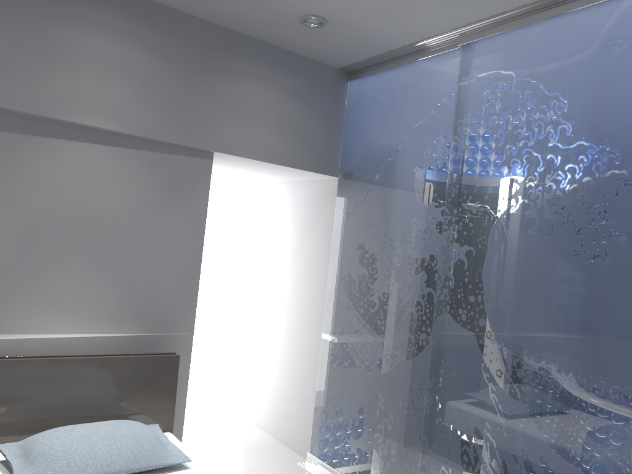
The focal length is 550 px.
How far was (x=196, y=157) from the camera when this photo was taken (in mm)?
3251

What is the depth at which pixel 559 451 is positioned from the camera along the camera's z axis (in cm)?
232

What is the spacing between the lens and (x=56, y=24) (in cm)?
273

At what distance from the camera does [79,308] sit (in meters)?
2.91

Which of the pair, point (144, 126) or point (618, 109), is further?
point (144, 126)

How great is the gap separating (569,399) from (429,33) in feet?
6.64

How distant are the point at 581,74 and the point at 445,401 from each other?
5.59 ft

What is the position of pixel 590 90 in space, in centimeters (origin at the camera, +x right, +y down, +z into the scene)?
(119, -63, 237)

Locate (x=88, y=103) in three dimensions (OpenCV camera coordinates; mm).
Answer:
(-1181, -694, 2841)

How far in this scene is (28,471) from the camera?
2.17 metres

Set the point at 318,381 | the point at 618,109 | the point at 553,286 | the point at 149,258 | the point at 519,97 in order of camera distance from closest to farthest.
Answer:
the point at 618,109 < the point at 553,286 < the point at 519,97 < the point at 149,258 < the point at 318,381

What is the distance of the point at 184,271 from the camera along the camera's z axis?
324cm

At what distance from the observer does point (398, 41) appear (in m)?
3.23

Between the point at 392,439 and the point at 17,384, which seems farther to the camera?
the point at 392,439

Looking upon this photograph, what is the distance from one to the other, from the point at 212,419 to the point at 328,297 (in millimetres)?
1595

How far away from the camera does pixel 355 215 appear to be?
3634 mm

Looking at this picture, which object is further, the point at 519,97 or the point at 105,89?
the point at 105,89

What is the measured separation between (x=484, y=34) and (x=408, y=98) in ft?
1.96

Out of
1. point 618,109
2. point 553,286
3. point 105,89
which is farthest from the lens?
point 105,89

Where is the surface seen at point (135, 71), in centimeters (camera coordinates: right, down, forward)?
(-98, -90, 298)

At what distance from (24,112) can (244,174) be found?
1799 millimetres

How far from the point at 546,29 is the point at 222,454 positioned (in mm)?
3262

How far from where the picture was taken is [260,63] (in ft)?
11.3
